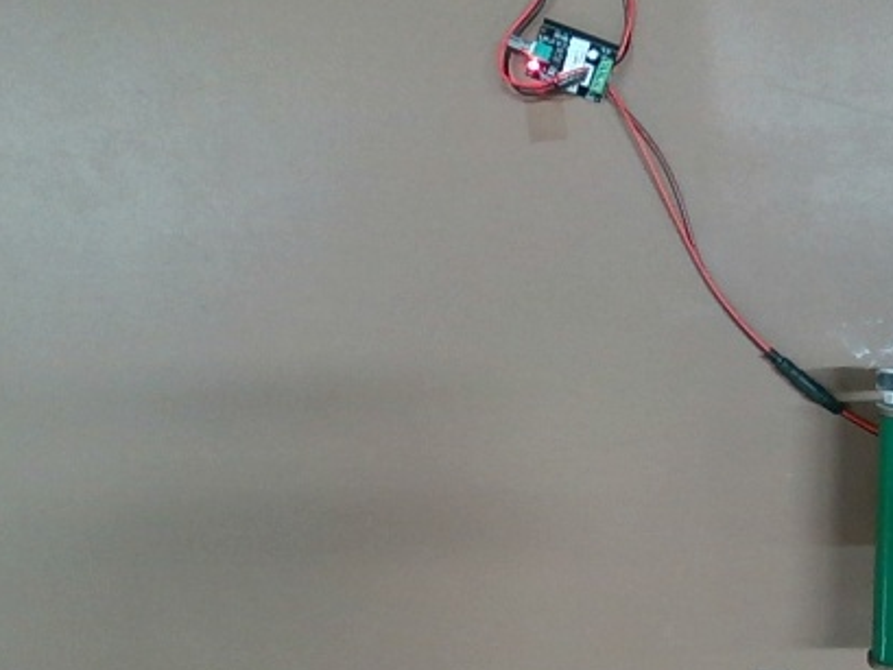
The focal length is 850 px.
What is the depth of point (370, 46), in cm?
52.0
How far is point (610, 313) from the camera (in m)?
0.54
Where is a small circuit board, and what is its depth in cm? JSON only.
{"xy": [562, 49], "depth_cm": 50.6}
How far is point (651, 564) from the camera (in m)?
0.56
